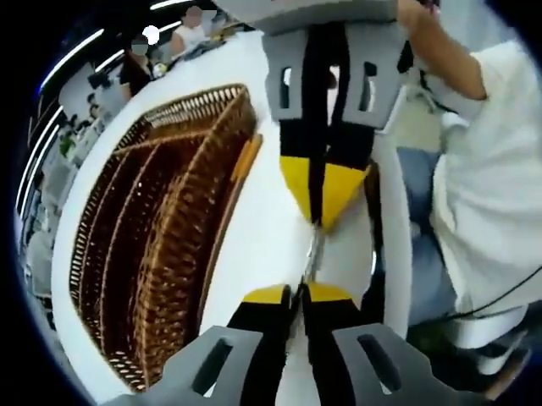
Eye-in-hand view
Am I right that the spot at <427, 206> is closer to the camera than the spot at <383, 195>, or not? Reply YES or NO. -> NO
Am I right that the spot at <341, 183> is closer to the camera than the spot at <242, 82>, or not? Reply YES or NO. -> YES
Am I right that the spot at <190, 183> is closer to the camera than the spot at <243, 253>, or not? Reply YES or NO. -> YES
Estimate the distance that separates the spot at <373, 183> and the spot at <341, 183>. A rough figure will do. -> roughly 8 cm
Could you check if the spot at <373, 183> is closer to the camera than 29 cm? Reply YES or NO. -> YES
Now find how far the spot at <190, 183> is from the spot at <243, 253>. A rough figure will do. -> roughly 7 cm
